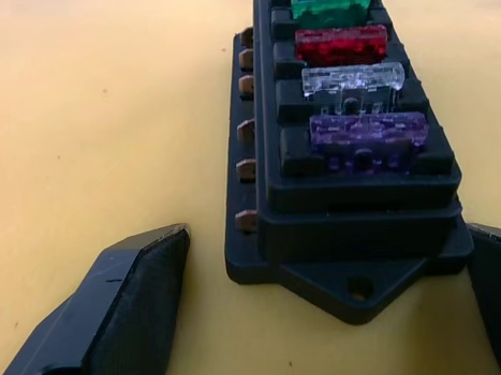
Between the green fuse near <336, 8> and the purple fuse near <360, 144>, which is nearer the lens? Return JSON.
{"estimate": "purple fuse"}
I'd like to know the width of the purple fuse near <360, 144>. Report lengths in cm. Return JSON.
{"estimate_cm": 1.2}
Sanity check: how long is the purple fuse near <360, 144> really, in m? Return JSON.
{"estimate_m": 0.022}
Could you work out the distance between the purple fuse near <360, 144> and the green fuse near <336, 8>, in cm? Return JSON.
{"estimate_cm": 5.7}
